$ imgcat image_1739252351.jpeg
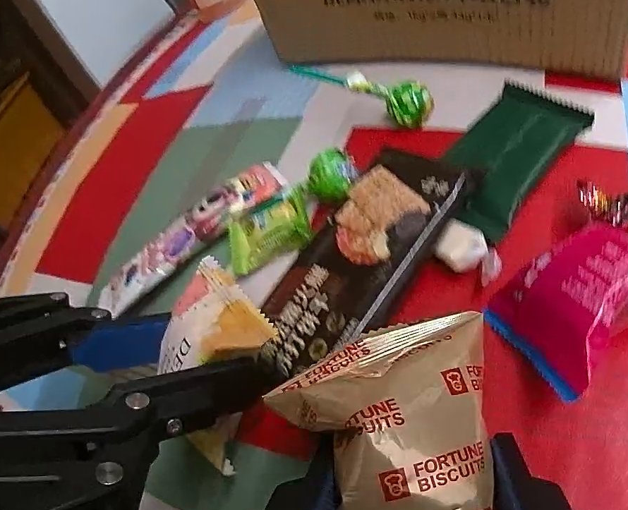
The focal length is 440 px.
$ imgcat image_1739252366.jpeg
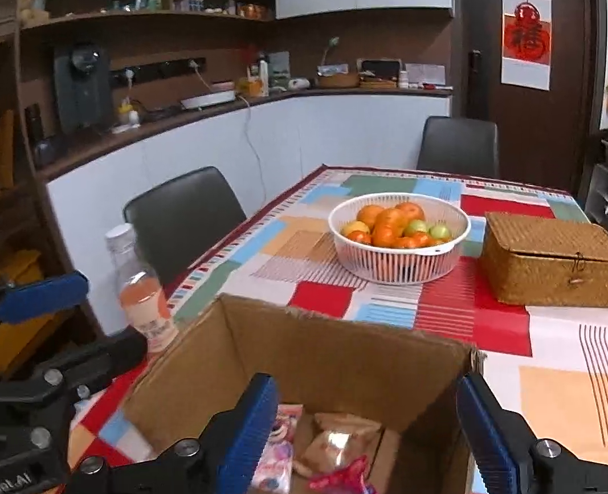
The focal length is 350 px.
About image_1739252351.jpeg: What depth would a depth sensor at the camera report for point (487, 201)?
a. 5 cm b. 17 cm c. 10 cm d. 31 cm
b
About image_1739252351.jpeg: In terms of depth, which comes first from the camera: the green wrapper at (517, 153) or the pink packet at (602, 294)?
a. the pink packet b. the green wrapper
a
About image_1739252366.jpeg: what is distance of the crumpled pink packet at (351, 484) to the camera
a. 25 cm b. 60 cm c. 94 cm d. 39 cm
a
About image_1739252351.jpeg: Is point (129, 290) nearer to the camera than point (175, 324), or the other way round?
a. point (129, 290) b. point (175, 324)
b
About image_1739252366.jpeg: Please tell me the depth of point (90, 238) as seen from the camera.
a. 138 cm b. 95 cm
b
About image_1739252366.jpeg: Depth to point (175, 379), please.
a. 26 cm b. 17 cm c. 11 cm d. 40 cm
a
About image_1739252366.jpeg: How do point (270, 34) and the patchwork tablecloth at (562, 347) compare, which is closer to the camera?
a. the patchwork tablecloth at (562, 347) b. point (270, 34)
a
